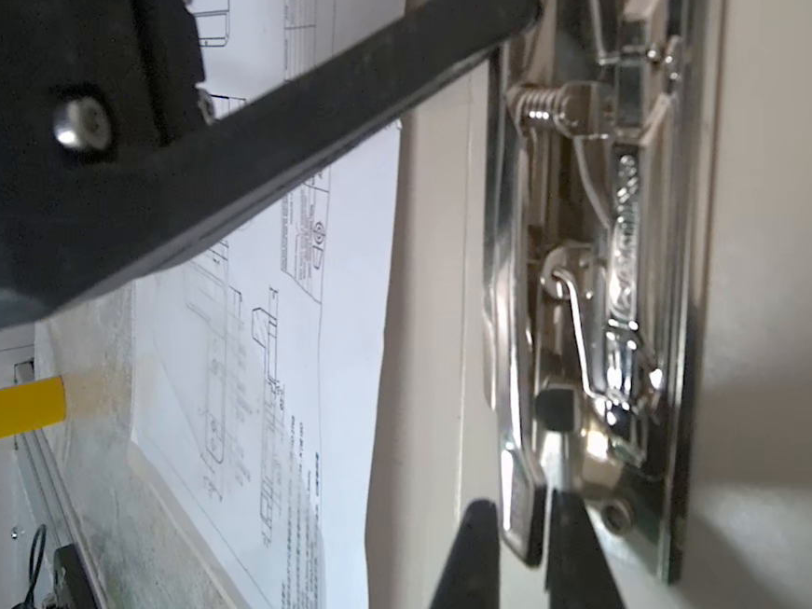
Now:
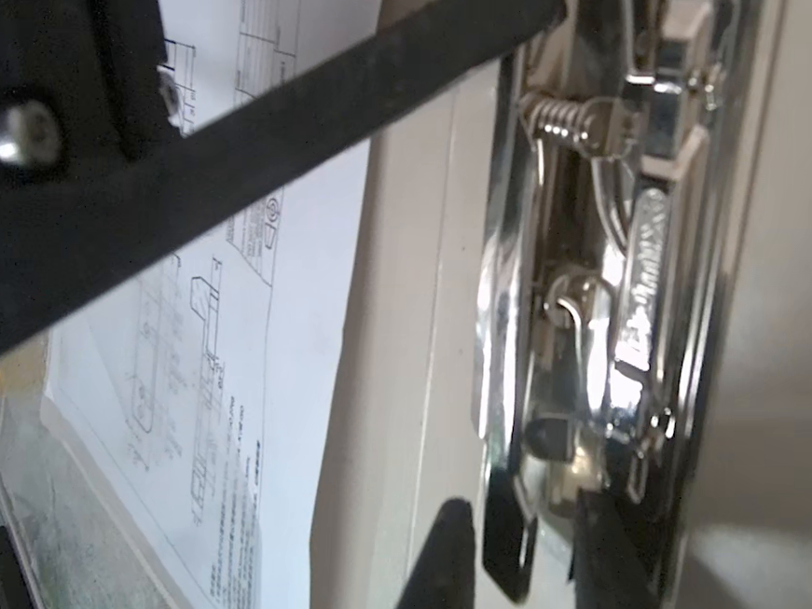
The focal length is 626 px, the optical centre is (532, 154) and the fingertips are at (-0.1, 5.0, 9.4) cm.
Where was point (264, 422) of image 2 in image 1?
[321, 434]
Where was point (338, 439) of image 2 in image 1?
[386, 442]
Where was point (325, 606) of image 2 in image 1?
out of view
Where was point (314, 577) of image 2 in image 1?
[371, 580]
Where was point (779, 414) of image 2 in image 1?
[771, 373]
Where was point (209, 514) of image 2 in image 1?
[277, 533]
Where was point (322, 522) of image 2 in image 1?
[375, 524]
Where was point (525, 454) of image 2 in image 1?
[536, 427]
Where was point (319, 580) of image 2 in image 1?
[376, 583]
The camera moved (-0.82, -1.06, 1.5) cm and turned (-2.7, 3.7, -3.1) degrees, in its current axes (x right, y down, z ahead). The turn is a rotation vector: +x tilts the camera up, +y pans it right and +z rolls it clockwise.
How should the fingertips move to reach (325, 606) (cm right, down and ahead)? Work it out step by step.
Same point in image 1: out of view, so can't triangulate
Depth by eye ~ 15.4 cm
Right of the camera ~ -5.1 cm
Down from the camera ~ 10.4 cm
From the fingertips = (right, down, depth) - fingertips = (-5.1, 10.4, 15.4) - (-0.1, 5.0, 9.4) = (-5.0, 5.4, 6.0) cm
Between the fingers? no
